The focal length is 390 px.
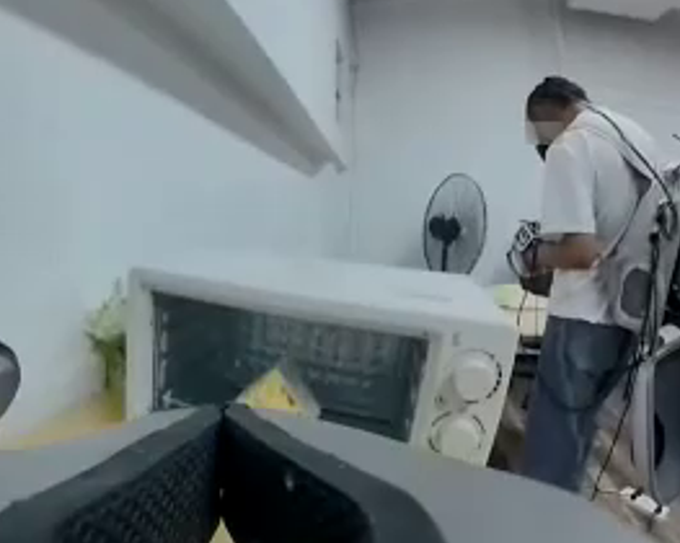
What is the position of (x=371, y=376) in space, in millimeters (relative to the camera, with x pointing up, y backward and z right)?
(-166, -640, 52)

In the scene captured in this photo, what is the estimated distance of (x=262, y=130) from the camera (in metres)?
1.406

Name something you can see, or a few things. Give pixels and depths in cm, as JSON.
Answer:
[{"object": "oven", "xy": [314, 358], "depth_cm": 65.4}]

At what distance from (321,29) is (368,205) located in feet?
5.678

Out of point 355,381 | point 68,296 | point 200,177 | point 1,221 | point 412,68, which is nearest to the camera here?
point 1,221

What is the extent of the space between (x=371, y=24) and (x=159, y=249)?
319.5 cm

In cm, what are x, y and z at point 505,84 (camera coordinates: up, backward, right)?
(143.7, -298.1, 139.6)

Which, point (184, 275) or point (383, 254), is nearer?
point (184, 275)

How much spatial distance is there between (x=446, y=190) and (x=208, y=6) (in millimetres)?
2550

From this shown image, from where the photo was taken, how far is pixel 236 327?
637 mm

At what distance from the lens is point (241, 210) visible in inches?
49.90

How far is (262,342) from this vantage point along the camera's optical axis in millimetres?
654

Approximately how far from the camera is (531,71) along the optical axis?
9.647 ft

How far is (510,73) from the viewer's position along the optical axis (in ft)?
9.732

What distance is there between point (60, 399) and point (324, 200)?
2.453 meters

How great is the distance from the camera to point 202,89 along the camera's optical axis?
0.873m

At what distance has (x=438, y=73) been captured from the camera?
3.056 meters

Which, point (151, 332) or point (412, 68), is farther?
point (412, 68)
